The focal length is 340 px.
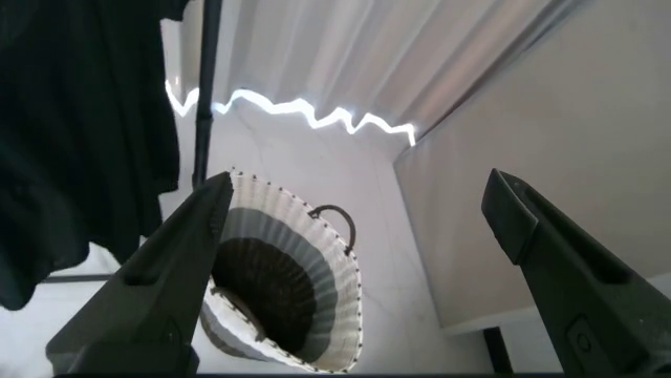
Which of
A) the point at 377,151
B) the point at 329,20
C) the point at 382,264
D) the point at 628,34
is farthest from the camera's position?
the point at 377,151

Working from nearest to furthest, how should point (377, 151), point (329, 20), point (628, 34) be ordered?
point (628, 34), point (329, 20), point (377, 151)

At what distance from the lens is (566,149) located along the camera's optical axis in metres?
1.00

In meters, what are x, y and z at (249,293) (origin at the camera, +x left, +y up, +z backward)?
(0.279, -0.359, -1.142)

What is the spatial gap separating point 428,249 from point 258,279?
2.418ft

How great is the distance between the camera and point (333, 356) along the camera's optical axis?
0.82m

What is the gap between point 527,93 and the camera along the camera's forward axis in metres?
1.13

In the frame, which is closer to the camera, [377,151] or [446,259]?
[446,259]

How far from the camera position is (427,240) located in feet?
4.81

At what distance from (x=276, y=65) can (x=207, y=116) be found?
90.5 cm

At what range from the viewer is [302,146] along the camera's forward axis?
1.53m

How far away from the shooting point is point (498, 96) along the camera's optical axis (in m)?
1.23

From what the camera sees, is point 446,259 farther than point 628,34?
Yes

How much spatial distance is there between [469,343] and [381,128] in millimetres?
1071

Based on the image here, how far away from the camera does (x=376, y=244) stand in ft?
4.77

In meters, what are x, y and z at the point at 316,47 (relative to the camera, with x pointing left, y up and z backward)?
(0.060, 0.536, -1.303)

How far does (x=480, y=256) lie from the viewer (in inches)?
48.70

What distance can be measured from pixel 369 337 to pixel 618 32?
1232mm

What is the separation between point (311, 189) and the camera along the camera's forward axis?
1.45 metres

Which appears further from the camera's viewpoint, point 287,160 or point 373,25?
point 287,160

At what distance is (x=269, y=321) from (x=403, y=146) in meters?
1.08

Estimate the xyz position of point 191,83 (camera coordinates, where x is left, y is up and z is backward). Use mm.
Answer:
(554, 409, -1335)

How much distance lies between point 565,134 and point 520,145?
0.14 metres
